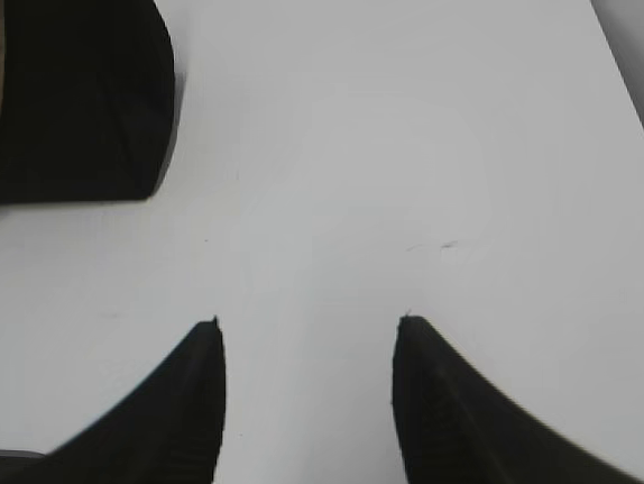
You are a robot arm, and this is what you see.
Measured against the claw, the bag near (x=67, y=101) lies left.
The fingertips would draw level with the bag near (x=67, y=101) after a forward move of 10 in.
